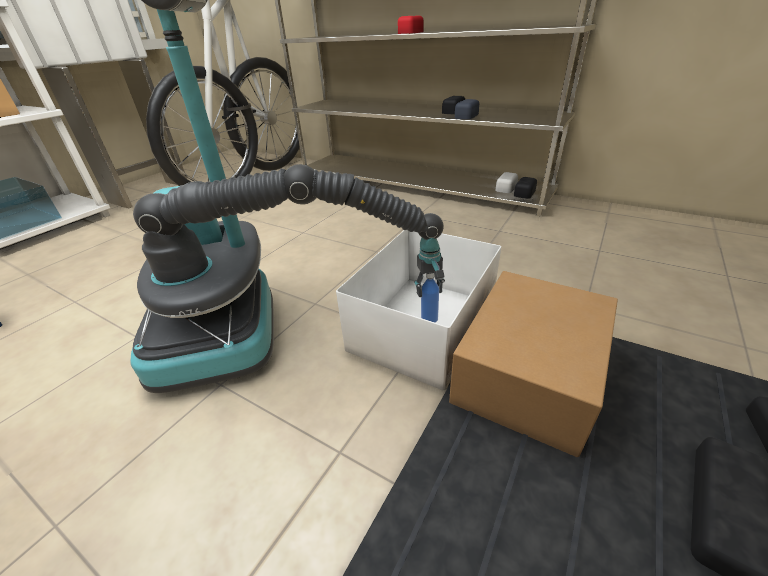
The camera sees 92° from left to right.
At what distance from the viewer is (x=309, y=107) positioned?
2.584 meters

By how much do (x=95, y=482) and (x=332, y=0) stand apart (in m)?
2.837

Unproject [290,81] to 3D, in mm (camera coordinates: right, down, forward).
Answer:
(-626, -1382, 2487)

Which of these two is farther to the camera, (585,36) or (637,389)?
(585,36)

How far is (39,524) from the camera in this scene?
0.880 m

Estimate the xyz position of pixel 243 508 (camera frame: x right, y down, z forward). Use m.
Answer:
(-0.336, 0.527, 0.889)

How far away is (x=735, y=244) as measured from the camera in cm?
176.2

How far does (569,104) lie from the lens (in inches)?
80.33

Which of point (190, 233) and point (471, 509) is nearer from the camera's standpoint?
point (471, 509)

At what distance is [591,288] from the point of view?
1534mm

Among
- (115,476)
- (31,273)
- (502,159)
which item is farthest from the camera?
(502,159)

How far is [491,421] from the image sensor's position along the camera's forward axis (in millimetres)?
1029

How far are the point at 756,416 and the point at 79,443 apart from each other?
6.055 feet

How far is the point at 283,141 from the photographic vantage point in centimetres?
328.8

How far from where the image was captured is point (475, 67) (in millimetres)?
2211

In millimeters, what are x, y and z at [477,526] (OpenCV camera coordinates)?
(206, 525, 817)

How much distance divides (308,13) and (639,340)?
281.5cm

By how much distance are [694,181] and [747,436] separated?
1.546m

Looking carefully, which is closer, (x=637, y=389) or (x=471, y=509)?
(x=471, y=509)

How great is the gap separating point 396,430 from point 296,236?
4.328ft

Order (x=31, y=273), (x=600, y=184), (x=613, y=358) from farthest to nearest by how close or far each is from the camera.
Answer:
(x=600, y=184)
(x=31, y=273)
(x=613, y=358)

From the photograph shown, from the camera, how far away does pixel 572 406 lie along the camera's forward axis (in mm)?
857

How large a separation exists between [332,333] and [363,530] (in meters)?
0.678
